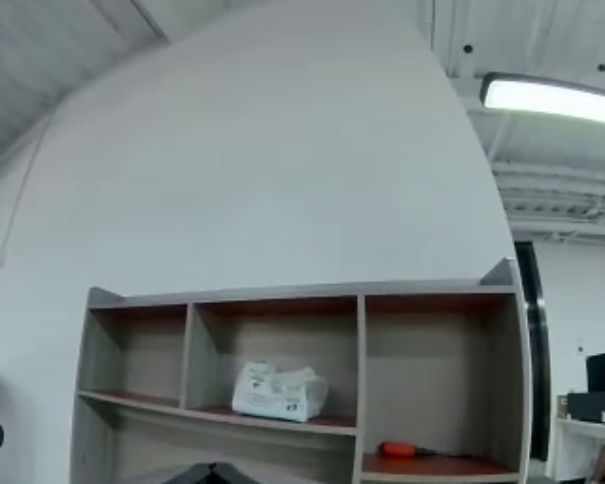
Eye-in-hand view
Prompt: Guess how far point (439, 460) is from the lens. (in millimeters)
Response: Around 397 mm.

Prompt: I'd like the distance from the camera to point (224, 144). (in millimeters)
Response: Around 863 mm.

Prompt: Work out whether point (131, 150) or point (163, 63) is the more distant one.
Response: Point (163, 63) is further away.

